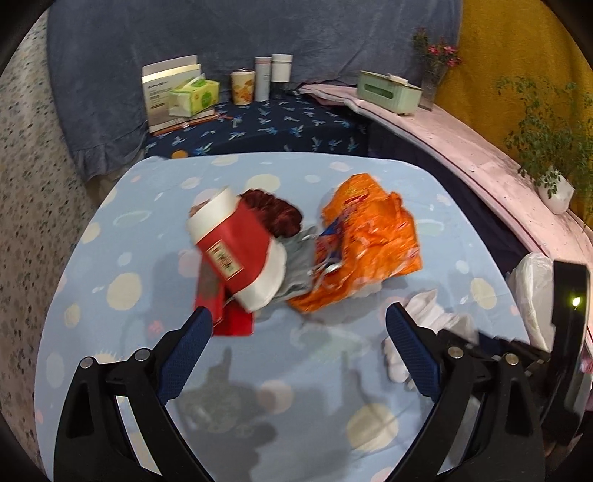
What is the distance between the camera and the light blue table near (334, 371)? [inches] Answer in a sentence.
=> It's roughly 6.6 in from the lens.
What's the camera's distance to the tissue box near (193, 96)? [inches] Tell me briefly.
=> Around 19.2 in.
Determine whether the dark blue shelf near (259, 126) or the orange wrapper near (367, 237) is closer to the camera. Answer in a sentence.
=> The orange wrapper is closer.
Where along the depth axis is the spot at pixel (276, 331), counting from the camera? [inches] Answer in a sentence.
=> It's roughly 7.5 in from the lens.
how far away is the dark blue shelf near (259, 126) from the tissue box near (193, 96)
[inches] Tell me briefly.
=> Approximately 8.5 in.
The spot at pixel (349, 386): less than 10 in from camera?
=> Yep
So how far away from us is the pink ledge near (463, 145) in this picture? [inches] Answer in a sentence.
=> That's 21.6 in.
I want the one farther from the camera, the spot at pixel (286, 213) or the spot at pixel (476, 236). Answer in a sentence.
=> The spot at pixel (476, 236) is the more distant one.
